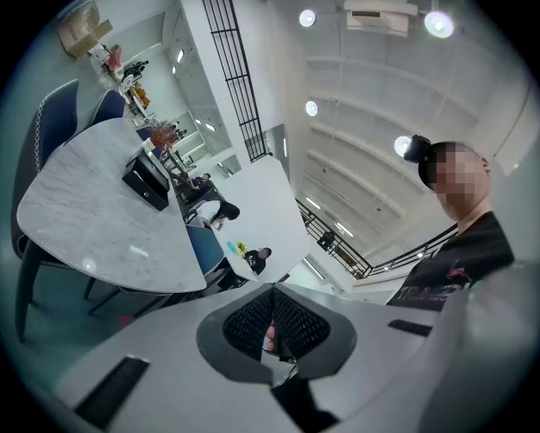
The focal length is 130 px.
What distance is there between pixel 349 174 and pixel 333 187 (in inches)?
45.42

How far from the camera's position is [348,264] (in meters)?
4.649

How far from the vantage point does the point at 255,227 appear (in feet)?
11.011

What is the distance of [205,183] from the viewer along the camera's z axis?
11.238 ft

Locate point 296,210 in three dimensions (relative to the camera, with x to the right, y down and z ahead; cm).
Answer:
(75.1, -17.3, 367.5)

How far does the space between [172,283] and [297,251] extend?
126.15 inches

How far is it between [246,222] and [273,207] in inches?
34.07

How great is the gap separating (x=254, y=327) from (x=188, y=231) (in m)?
0.936

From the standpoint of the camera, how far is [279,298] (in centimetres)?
9.4

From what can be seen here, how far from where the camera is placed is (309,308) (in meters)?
0.067

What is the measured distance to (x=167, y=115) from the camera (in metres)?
3.591

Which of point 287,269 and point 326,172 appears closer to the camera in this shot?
point 287,269

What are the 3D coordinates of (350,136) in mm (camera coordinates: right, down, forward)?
(2751, -2735, 3652)

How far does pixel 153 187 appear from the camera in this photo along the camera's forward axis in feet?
1.713

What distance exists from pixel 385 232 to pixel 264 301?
20.584 ft

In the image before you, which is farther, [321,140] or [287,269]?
[321,140]

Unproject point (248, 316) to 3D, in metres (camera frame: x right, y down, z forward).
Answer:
(-0.015, 0.066, 0.073)

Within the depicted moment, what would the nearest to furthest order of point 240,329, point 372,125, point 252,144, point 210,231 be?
point 240,329 → point 210,231 → point 372,125 → point 252,144

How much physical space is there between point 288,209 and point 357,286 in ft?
11.635

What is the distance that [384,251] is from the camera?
3988mm

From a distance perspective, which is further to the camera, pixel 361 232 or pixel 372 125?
pixel 361 232

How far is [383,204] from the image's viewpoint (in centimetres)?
389.0

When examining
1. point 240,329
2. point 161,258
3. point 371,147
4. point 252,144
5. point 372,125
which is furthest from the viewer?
point 252,144
